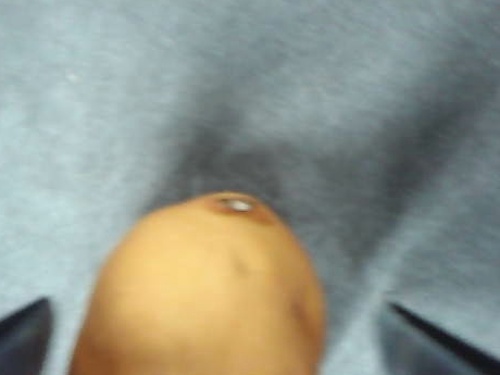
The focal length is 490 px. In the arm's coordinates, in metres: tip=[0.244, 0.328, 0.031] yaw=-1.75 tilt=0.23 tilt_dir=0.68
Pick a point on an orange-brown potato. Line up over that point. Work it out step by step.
Orange-brown potato: pixel (199, 346)
Spot straight below the gripper: (221, 308)
Gap right in the picture ~ 0.002 m
Gap up in the picture ~ 0.008 m, after correcting for the viewing angle (in raw pixels, the point is below the landing spot)
Picture right, in the arm's axes = (cos(yaw), sin(yaw)) = (cos(-1.75), sin(-1.75)) = (-0.178, -0.984)
Picture up, in the arm's axes = (-sin(yaw), cos(yaw)) = (0.984, -0.178)
Move = gap right * picture right + gap up * picture up = 0.002 * (-0.178, -0.984) + 0.008 * (0.984, -0.178) = (0.008, -0.003) m
New position = tip + move = (0.244, 0.328) + (0.008, -0.003) = (0.252, 0.325) m
Distance to move = sqrt(0.008**2 + (-0.003)**2) = 0.009 m
Lined up to begin with (within 0.02 m)? 0.009 < 0.02, so yes
